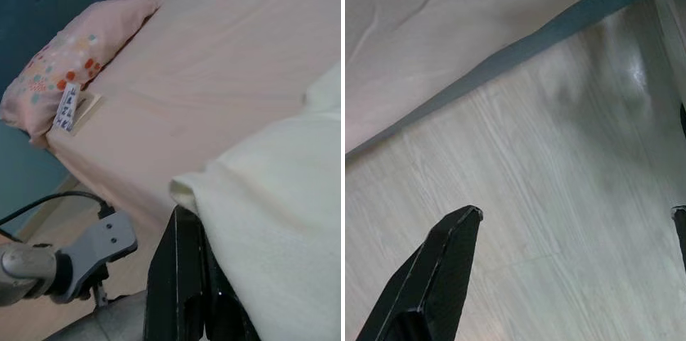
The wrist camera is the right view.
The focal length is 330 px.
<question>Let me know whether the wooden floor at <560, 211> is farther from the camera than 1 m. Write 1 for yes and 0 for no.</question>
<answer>0</answer>
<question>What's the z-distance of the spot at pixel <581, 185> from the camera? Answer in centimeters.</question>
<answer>Approx. 54 cm</answer>
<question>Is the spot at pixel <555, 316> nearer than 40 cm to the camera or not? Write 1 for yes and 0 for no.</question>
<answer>0</answer>
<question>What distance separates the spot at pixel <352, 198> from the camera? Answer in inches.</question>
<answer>Approx. 28 in</answer>
